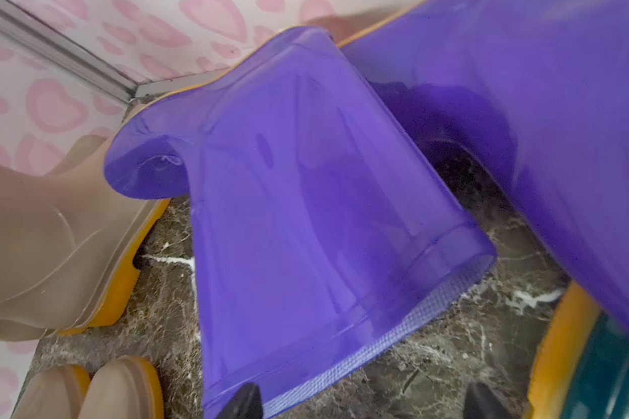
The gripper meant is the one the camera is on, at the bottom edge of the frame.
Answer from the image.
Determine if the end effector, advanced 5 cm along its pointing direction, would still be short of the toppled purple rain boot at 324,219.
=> yes
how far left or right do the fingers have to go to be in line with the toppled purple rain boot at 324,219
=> 1.8 cm to the left
